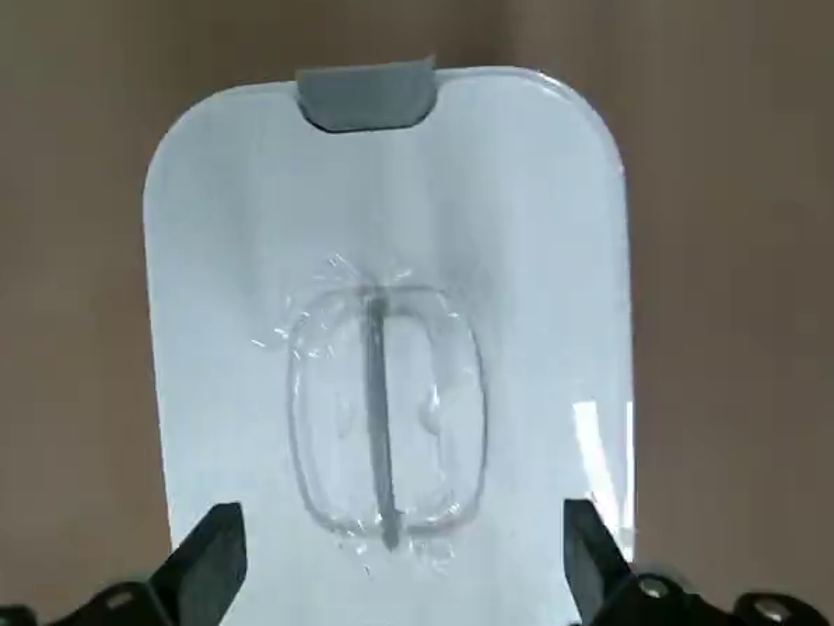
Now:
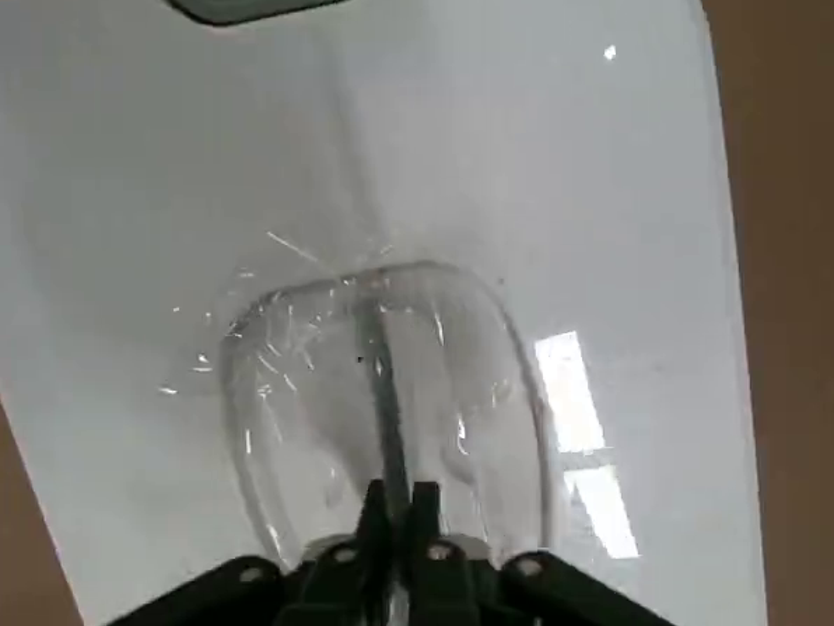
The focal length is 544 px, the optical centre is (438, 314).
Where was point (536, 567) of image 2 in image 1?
on the gripper
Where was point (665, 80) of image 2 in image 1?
[589, 200]
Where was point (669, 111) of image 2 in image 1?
[590, 218]
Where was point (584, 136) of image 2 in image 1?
[536, 225]
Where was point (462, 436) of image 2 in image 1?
[436, 403]
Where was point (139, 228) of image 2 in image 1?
[259, 240]
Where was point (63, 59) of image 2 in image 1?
[238, 138]
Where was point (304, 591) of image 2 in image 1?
on the gripper
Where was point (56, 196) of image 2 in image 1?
[215, 214]
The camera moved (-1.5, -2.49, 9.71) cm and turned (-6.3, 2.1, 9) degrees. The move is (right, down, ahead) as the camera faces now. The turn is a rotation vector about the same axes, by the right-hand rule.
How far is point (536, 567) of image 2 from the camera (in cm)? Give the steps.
Same point in image 1: it moves with the camera, so can't triangulate
Depth ≈ 10.1 cm
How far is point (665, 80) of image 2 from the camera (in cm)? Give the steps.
Same point in image 1: (589, 200)
Lens distortion: small
Without the rotation = (589, 200) rotated by (6.3, -2.1, -9) degrees = (547, 116)
Disparity in x = 547 - 665 = -118 px
Pixels from centre = 547 - 438 = 109 px
Depth = (focal length * move right - pixels from centre * move ahead) / disparity = (544 * (-1.5) - 109 * 9.71) / (-118) = (-816 - 1058.39) / (-118) = -1874.39 / (-118) = 15.9 cm
